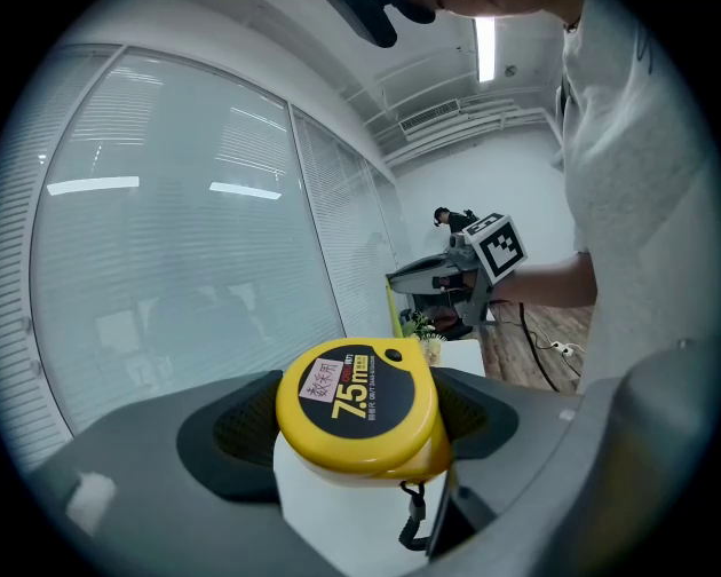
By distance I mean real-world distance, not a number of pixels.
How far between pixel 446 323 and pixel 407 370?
1.44 metres

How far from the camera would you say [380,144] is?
7.698 ft

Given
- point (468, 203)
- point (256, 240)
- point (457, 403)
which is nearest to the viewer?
point (457, 403)

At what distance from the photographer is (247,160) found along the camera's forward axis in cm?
54.9

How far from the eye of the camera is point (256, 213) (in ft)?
1.91

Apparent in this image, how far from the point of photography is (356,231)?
3.957 ft

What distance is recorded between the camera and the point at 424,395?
0.08 metres

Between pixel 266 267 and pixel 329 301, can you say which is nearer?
pixel 266 267

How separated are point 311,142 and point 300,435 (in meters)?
1.41

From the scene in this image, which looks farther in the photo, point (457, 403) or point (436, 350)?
point (436, 350)

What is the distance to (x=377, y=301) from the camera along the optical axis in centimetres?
126.3

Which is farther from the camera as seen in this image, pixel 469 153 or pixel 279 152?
pixel 469 153

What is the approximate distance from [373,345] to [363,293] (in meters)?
1.01

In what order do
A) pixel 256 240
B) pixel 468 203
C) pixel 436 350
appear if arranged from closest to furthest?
1. pixel 436 350
2. pixel 256 240
3. pixel 468 203

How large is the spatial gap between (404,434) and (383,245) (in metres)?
1.61

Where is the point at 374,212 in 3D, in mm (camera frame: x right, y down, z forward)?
(139, -737, 1580)

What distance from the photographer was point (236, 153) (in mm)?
502

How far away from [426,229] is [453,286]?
8.729 feet

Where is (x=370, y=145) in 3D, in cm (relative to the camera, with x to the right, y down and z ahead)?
(13.4, -190.7, 190.8)

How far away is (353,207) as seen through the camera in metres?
1.23

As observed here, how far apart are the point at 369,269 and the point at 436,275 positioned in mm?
1032

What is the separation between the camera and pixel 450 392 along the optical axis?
75 millimetres

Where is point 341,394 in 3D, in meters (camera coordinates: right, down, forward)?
(-0.010, 0.055, 0.081)
